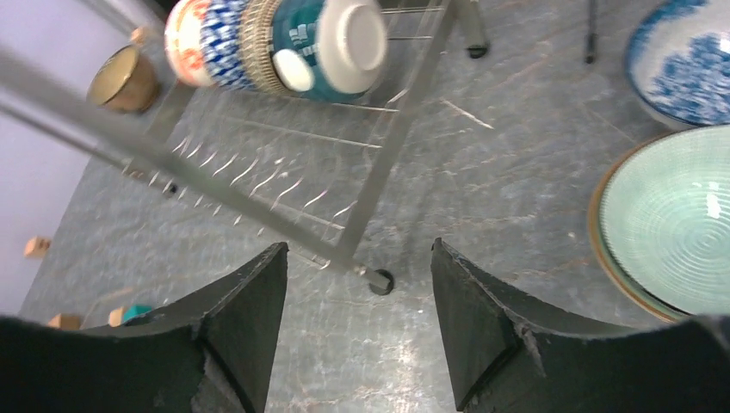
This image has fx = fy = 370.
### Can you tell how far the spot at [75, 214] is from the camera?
661 mm.

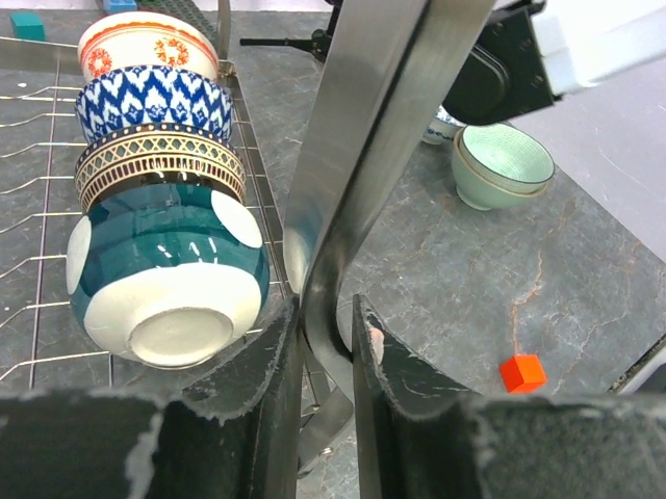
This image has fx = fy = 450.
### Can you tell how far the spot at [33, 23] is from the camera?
485 mm.

